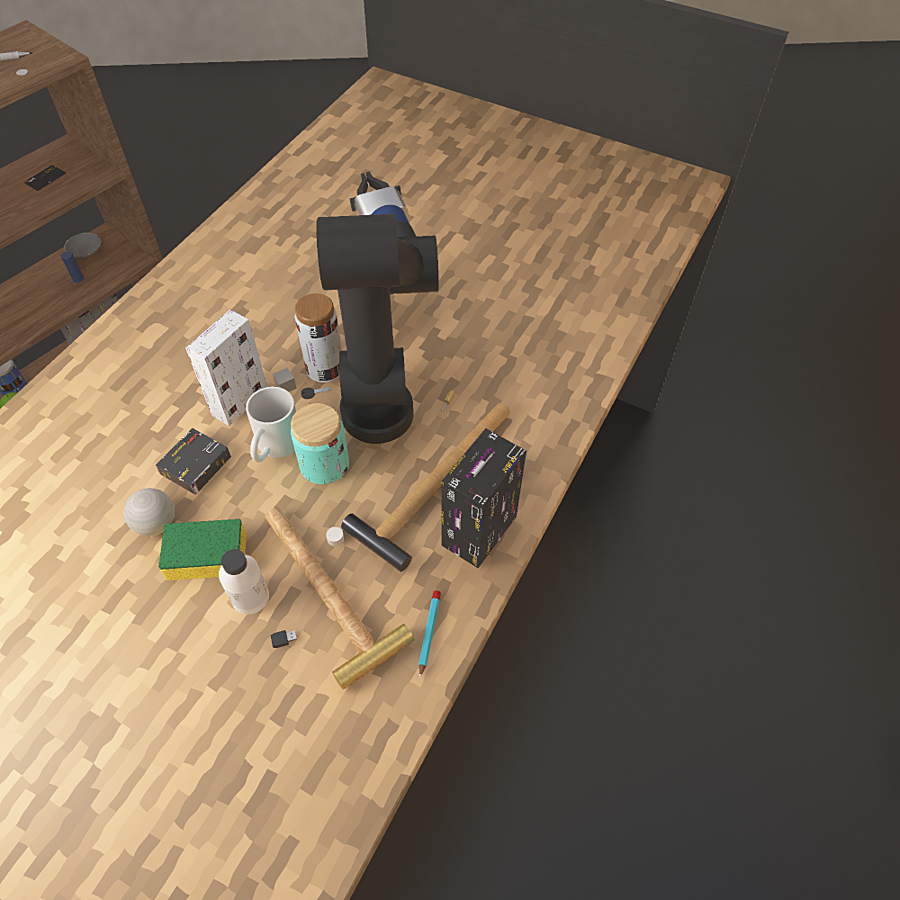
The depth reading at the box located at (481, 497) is 0.992 m.
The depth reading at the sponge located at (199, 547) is 1.095 m.
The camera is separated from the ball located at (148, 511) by 1.103 m.
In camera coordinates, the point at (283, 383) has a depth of 1.283 m.
